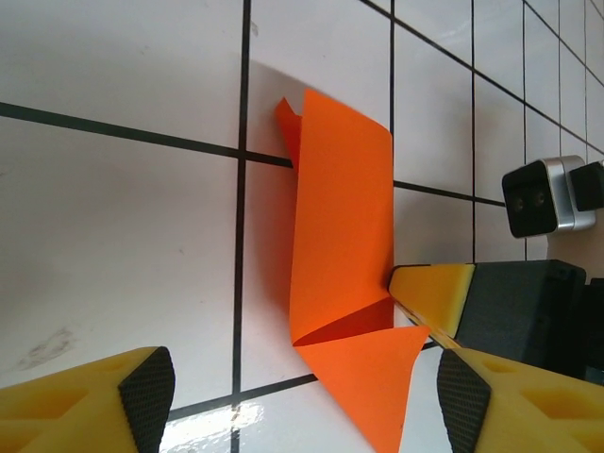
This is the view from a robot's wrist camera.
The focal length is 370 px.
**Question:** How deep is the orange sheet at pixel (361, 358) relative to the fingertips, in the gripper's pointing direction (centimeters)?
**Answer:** 7.1

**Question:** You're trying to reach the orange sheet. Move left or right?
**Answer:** right

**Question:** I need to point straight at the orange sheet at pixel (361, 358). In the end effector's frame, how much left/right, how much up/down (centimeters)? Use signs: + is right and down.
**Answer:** (2.9, 7.0)

